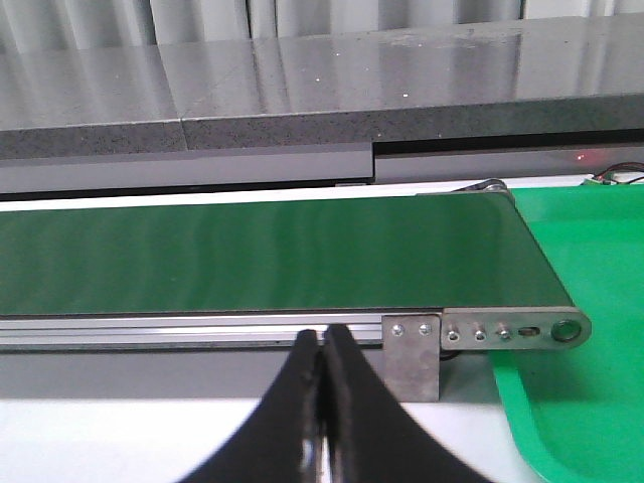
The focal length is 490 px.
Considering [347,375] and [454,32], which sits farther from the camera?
[454,32]

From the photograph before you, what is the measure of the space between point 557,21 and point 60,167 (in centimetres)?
95.6

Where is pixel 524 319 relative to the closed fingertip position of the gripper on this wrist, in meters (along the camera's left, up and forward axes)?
(-0.112, -0.018, 0.162)

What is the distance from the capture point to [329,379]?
0.09 metres

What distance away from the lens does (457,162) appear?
1.950 ft

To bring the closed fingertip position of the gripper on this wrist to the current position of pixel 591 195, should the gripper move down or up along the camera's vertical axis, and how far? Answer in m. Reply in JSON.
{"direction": "up", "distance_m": 0.065}

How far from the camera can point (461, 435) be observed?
0.30 m

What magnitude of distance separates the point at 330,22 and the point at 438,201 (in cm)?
83.6

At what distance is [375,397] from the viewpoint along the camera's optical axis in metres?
0.08

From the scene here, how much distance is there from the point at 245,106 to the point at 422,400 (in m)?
0.42

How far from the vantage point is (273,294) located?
311 mm

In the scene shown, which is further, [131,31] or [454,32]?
[131,31]

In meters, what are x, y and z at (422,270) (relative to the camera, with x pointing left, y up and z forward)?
(-0.067, -0.026, 0.323)

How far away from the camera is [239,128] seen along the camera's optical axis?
1.891ft

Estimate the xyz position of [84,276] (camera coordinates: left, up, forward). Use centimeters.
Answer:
(16.2, -3.2, 34.5)

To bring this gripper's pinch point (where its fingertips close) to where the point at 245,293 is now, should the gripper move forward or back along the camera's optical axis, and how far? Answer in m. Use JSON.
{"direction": "forward", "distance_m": 0.197}

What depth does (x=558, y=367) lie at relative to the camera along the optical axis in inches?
13.03

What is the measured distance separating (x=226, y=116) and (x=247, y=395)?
34.7cm

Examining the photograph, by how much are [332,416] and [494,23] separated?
3.634 feet

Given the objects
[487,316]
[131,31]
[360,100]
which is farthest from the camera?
[131,31]

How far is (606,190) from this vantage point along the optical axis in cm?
47.8

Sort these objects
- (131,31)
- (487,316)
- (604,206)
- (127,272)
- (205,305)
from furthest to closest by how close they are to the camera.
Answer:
1. (131,31)
2. (604,206)
3. (127,272)
4. (205,305)
5. (487,316)

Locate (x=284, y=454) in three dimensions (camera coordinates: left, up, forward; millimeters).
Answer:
(5, -30, 67)

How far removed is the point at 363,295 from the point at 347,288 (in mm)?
13

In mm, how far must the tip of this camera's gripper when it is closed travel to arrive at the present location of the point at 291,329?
186

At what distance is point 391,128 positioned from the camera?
1.861ft

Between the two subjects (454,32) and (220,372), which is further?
(454,32)
